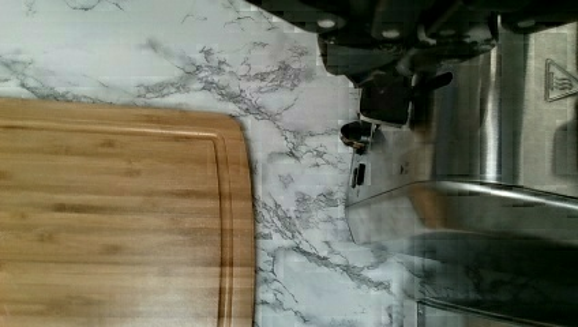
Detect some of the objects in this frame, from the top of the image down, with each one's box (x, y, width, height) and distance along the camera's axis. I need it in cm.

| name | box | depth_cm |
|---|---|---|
| stainless steel toaster | [346, 23, 232, 221] | 19.6 |
| wooden cutting board | [0, 99, 254, 228] | 32.1 |

